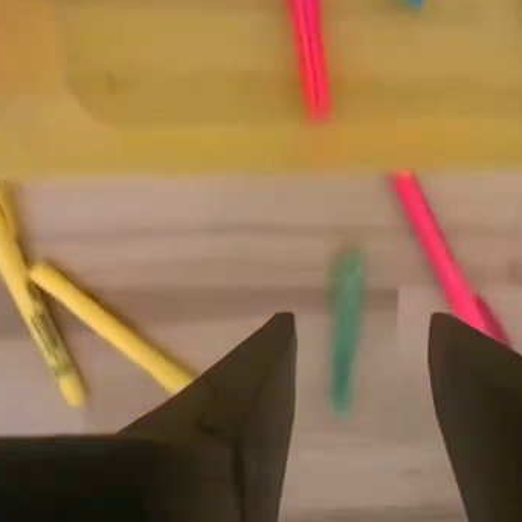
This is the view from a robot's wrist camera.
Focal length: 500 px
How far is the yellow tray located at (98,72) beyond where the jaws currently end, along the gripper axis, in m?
0.110 m.

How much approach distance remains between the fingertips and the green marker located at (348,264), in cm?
11.2 cm.

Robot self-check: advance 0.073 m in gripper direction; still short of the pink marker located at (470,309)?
Yes.

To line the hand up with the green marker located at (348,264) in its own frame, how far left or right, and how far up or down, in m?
Right by 0.003 m, then down by 0.029 m.

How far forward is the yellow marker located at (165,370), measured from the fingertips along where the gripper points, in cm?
10.2 cm.

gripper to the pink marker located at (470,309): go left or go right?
Right.

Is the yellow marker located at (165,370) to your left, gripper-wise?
Yes.

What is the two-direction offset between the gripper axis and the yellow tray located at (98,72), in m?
Left by 0.097 m, then up by 0.053 m.

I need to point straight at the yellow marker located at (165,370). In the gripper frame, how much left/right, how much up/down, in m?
Left by 0.083 m, then down by 0.079 m.

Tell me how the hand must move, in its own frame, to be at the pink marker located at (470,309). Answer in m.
Right by 0.059 m, then down by 0.049 m, then forward by 0.106 m.

